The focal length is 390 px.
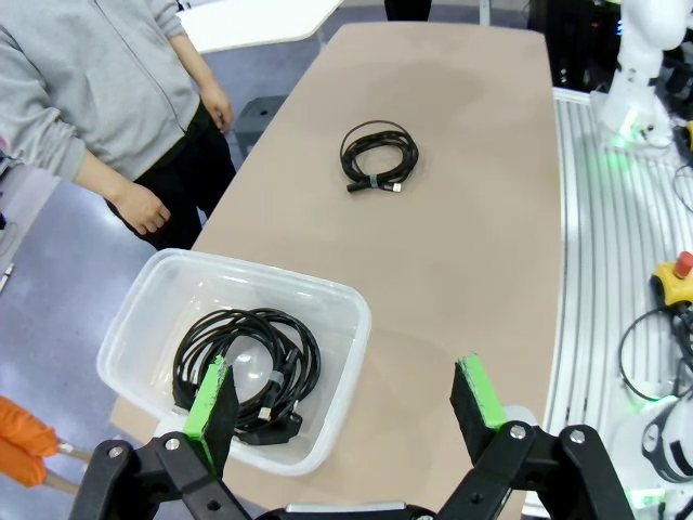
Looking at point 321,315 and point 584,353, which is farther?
point 584,353

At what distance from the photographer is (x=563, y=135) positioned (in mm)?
830

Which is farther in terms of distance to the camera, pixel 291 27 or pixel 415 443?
pixel 291 27

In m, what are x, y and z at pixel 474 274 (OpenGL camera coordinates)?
(0.181, -0.009, -0.529)

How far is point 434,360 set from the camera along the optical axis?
0.478 m

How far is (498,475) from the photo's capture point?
0.078 meters

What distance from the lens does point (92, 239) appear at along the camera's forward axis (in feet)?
6.945

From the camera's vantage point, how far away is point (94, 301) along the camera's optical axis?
1.850 m

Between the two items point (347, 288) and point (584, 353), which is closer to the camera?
point (347, 288)

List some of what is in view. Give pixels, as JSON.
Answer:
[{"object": "small band", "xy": [374, 180]}, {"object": "clear plastic bin", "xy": [326, 374]}]

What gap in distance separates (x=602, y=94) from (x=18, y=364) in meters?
3.035

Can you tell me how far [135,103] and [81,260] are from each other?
1.787 meters

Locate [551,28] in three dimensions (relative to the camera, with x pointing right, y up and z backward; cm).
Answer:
(99.1, 114.6, -145.1)

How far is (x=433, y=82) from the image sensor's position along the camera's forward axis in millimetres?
785

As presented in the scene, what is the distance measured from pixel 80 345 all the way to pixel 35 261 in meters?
1.025

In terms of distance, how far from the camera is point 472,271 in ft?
1.746

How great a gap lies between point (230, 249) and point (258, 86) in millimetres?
2291

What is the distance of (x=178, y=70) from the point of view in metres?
0.814
